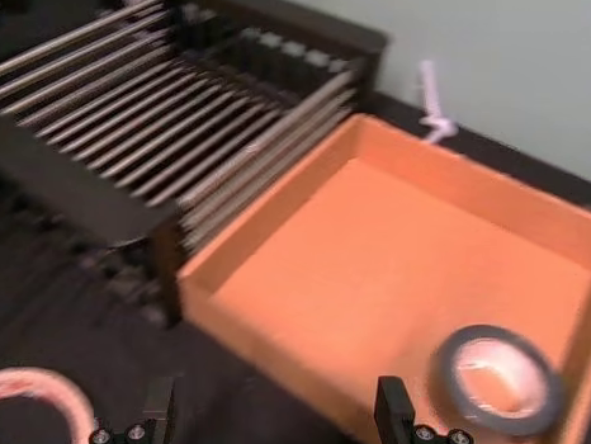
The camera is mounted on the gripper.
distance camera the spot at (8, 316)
283 millimetres.
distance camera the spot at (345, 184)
386 millimetres.
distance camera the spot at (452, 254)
343 millimetres.
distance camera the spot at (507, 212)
356 millimetres.
